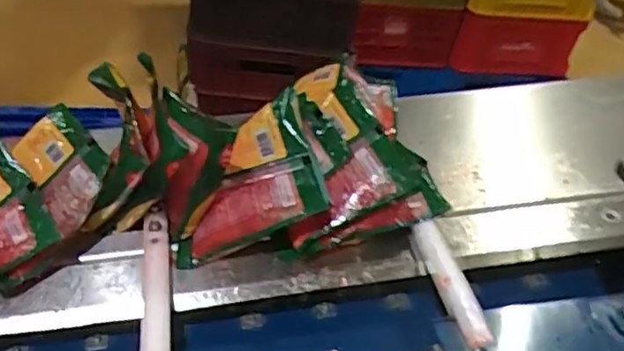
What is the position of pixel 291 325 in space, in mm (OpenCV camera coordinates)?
(-17, 125, 536)

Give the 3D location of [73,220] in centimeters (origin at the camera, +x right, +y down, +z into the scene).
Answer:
(-20.2, 3.8, 53.7)

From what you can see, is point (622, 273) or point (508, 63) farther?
point (508, 63)

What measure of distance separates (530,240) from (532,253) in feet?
0.05

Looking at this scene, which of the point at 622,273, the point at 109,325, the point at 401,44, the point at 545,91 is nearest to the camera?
the point at 109,325

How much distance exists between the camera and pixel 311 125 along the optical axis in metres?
0.59

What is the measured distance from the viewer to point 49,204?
53.8 centimetres

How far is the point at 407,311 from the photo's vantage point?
540 mm

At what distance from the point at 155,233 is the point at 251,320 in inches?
4.33

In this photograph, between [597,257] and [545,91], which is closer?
[597,257]

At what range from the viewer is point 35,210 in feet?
1.73

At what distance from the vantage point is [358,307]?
0.55 meters

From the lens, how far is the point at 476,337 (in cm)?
48.0

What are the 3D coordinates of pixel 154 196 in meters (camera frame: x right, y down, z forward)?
(-0.135, 0.018, 0.543)

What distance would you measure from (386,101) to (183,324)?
1.100ft

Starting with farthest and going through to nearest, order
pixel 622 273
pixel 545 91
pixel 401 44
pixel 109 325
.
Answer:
pixel 401 44
pixel 545 91
pixel 622 273
pixel 109 325

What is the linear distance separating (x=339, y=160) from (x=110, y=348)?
0.819 ft

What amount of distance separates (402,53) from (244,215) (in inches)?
79.49

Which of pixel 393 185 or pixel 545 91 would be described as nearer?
pixel 393 185

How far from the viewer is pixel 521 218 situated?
0.60 metres

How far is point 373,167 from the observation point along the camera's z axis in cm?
57.7

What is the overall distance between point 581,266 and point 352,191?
0.21 m

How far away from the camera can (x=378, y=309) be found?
543 millimetres
